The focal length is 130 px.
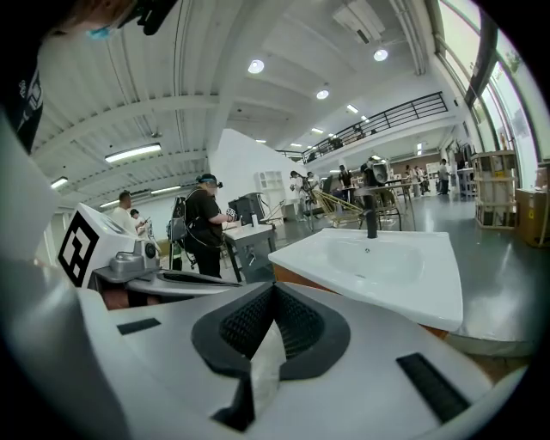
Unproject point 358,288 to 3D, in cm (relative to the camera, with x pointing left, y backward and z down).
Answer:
(-18.7, -23.4, 15.2)

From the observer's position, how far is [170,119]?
1568 millimetres

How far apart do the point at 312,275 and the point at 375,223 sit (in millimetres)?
344

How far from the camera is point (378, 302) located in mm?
181

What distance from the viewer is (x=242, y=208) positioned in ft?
9.654

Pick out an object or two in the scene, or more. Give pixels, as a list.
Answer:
- sink [379,258]

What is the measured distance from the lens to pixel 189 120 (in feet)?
6.008

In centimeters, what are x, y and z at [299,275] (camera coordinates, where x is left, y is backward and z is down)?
(-8.4, -39.9, 18.5)

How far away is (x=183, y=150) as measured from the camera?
279.1 cm

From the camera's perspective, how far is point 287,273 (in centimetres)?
46.5

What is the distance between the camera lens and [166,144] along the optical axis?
2226 mm

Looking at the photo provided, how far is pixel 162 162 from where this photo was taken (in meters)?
2.695
